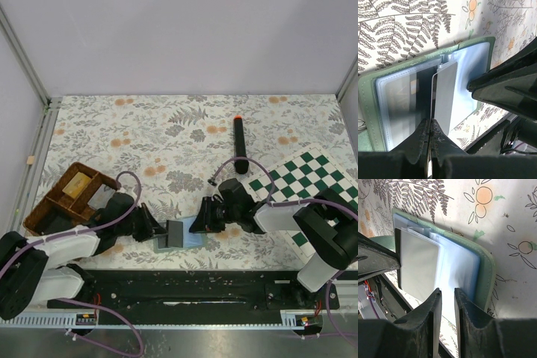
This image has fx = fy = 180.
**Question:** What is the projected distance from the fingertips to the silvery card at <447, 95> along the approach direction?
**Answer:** 3.3 centimetres

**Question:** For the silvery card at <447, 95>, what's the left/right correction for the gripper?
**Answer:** right: 1.7 centimetres

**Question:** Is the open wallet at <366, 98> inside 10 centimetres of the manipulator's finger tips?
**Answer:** yes

